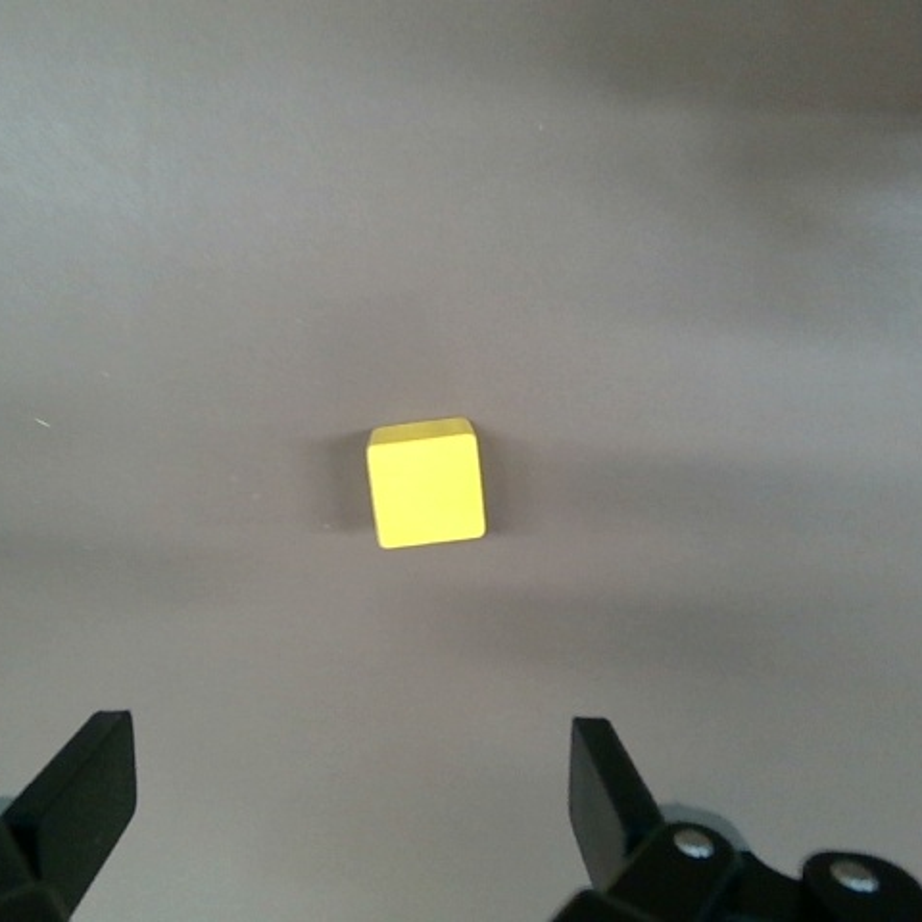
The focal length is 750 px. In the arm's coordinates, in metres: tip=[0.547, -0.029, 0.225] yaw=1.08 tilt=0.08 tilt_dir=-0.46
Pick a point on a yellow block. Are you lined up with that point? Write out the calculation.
Yellow block: at (425, 485)
Where the gripper would land: (379, 518)
Gap right in the picture ≈ 0.020 m
Gap up in the picture ≈ 0.015 m
Picture right, in the arm's axes = (cos(yaw), sin(yaw)) = (cos(1.08), sin(1.08)) = (0.471, 0.882)
Picture up, in the arm's axes = (-sin(yaw), cos(yaw)) = (-0.882, 0.471)
Move = gap right × picture right + gap up × picture up = 0.020 × (0.471, 0.882) + 0.015 × (-0.882, 0.471) = (-0.004, 0.025) m
New position = tip + move = (0.547, -0.029) + (-0.004, 0.025) = (0.543, -0.004) m
Distance to move = √((-0.004)² + 0.025²) = 0.025 m
Lined up (within 0.02 m)? 0.025 ≥ 0.02, so no
